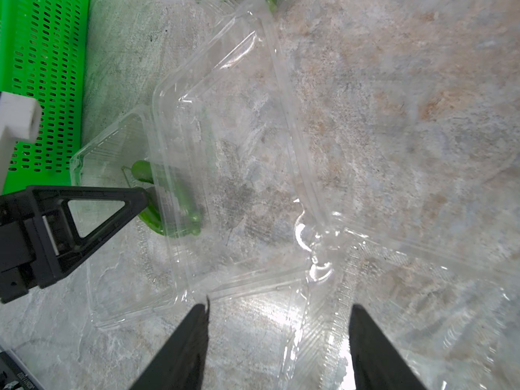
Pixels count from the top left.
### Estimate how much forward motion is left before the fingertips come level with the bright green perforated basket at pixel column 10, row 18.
Approx. 0.26 m

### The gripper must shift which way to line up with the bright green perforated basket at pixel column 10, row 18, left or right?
Left

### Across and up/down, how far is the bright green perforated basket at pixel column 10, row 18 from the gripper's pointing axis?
0.30 m left / 0.10 m up

